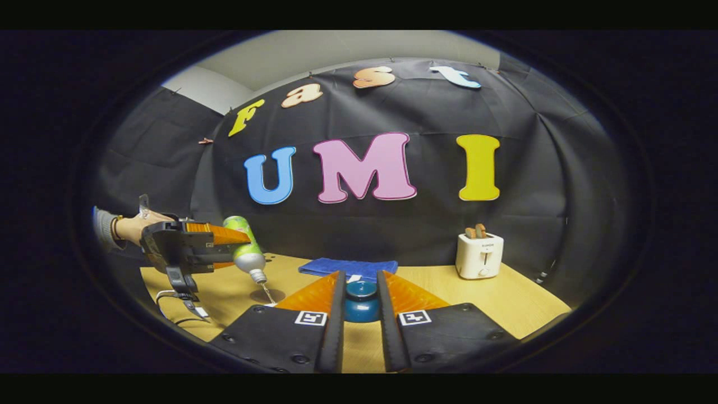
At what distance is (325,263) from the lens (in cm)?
62.9

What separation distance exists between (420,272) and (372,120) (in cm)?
61.3

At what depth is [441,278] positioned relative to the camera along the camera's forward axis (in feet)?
1.43

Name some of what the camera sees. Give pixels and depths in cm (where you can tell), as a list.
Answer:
- cable (179,297)
- cloth (347,266): 59.4 cm
- blue teacup lid (361,303): 10.8 cm
- white toaster (479,255): 35.3 cm
- bottle (245,249)
- coaster (267,294)

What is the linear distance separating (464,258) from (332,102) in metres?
0.79

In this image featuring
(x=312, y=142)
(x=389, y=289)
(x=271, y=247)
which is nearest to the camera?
(x=389, y=289)

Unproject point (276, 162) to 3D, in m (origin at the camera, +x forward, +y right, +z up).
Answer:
(0.647, -0.364, 0.265)

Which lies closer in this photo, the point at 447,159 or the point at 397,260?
the point at 447,159

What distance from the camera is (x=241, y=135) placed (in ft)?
2.23

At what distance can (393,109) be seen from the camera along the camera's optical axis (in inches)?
18.66

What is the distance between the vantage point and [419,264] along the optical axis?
0.57 m

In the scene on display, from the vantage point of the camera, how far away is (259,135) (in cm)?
64.7

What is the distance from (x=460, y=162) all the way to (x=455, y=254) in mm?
357

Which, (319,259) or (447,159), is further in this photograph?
(319,259)

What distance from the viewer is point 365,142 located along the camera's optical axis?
0.53m

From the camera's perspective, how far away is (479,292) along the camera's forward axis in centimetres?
29.5

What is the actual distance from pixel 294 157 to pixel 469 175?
0.65 m

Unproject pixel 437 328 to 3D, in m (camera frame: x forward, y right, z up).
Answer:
(0.051, 0.035, -0.057)
